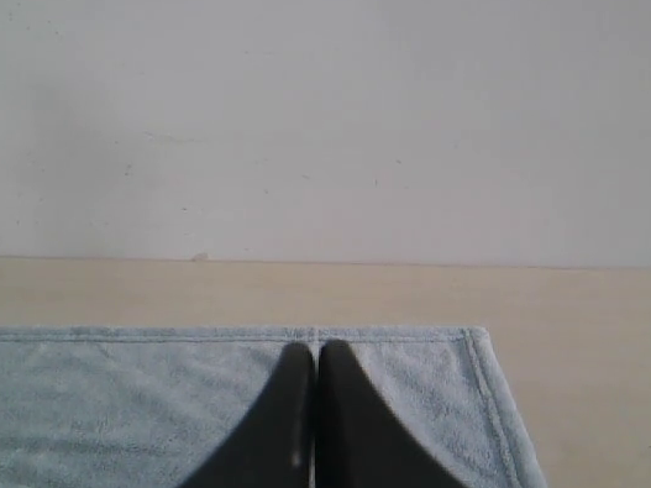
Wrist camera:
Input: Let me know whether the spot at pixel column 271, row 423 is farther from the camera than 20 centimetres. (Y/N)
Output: N
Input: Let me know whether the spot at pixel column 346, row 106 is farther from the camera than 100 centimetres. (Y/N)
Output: N
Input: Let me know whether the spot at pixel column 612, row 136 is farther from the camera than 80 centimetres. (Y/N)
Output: N
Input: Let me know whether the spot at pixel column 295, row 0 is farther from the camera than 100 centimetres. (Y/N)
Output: N
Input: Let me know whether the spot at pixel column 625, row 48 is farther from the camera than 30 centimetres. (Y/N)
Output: Y
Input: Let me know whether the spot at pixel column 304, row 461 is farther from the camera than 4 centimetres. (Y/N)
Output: Y
